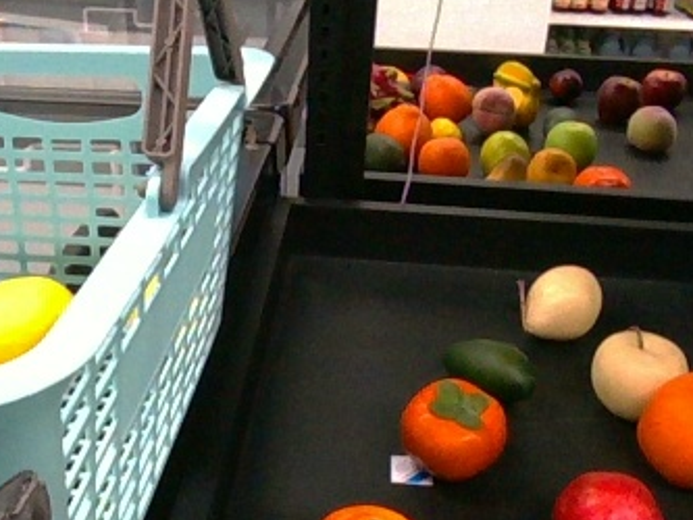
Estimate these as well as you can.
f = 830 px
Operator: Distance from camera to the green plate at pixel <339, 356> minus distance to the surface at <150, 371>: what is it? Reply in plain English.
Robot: I don't see the green plate anywhere in the frame.
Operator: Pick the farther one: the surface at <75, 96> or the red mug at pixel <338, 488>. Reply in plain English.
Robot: This image doesn't seem to have a red mug in it.
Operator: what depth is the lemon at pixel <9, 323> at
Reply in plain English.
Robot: The depth of the lemon at pixel <9, 323> is 18.3 inches.
